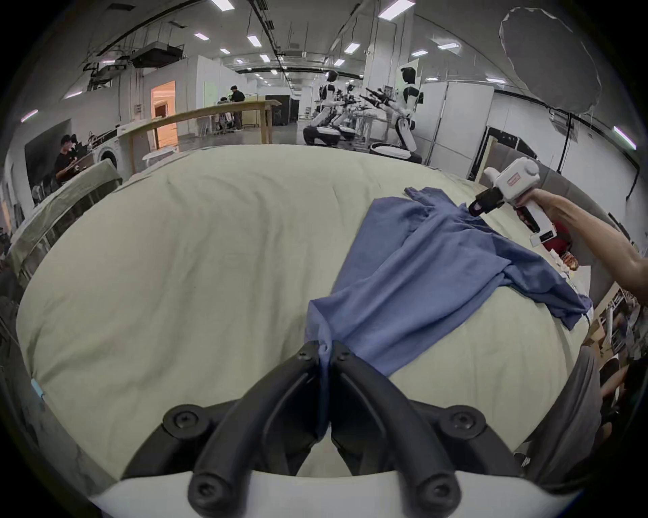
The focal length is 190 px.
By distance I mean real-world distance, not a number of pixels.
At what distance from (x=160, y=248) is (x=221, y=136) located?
20.976 feet

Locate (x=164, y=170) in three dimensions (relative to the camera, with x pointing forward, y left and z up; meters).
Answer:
(0.512, 0.609, 0.341)

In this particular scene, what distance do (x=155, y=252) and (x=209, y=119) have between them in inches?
277.83

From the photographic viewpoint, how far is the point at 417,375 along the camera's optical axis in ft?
0.439

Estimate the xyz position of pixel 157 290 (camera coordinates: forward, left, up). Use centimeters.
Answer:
(16.1, 18.9, -3.5)

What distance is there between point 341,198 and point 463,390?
362mm

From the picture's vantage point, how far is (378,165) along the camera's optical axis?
689 millimetres

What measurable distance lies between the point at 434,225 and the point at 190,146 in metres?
5.822

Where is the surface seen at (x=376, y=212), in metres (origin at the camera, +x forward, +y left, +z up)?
(0.311, -0.088, 0.079)

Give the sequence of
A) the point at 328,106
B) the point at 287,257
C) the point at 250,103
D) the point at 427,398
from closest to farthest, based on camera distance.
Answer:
1. the point at 427,398
2. the point at 287,257
3. the point at 250,103
4. the point at 328,106

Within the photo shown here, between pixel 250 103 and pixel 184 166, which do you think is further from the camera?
pixel 250 103

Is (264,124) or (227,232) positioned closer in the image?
(227,232)

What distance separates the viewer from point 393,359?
0.455 feet

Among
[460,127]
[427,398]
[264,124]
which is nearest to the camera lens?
[427,398]

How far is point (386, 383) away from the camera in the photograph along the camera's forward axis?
6.7 centimetres

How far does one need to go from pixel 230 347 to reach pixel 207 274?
0.310ft

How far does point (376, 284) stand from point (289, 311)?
0.289 feet

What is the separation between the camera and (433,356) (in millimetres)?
146

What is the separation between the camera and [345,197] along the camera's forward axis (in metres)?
0.378

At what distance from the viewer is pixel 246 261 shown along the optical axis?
21.2 cm

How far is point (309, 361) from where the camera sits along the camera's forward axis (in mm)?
86

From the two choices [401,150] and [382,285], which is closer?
[382,285]

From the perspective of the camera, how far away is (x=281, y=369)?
79mm
